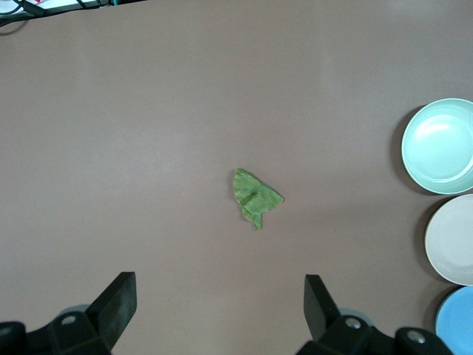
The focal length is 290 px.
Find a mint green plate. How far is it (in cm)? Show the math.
Pixel: (437, 140)
Edge pixels: (437, 100), (437, 192)
Size in pixels = 192 − 100 = 92 px
Physical size ≈ 19.0 cm
Distance = focal length × physical size / size in pixels = 290 × 19.0 / 92 = 59.9 cm
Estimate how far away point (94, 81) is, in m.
0.616
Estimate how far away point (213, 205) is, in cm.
62.8
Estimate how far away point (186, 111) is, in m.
0.616
